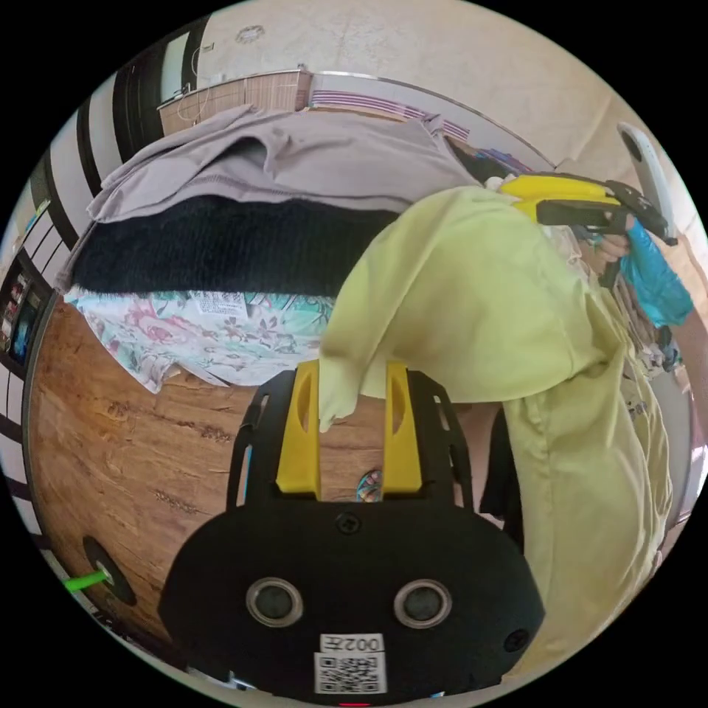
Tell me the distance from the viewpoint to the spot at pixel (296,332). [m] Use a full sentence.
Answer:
The spot at pixel (296,332) has a depth from the camera of 0.209 m.
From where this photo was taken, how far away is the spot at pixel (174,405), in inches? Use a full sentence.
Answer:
From the lens, the spot at pixel (174,405) is about 23.5 in away.
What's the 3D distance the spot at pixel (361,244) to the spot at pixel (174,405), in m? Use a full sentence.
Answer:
Between the spot at pixel (361,244) and the spot at pixel (174,405), the distance is 0.873 m.
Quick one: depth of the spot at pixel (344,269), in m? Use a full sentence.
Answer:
Looking through the camera, the spot at pixel (344,269) is about 0.151 m away.
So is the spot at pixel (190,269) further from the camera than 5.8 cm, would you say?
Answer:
yes
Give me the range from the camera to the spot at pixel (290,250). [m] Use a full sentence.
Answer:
The spot at pixel (290,250) is at a depth of 0.144 m.
